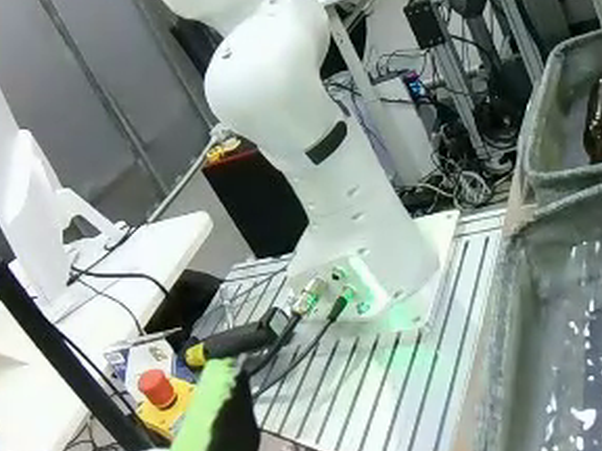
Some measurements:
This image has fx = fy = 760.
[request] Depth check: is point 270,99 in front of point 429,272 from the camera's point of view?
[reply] Yes
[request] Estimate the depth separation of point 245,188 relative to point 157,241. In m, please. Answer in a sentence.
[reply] Point 245,188 is more remote from the camera than point 157,241 by 1.696 metres.
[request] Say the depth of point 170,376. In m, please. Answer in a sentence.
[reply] Looking through the camera, point 170,376 is about 0.954 metres away.
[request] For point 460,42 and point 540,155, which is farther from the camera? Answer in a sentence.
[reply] Of point 460,42 and point 540,155, the one farther from the camera is point 460,42.
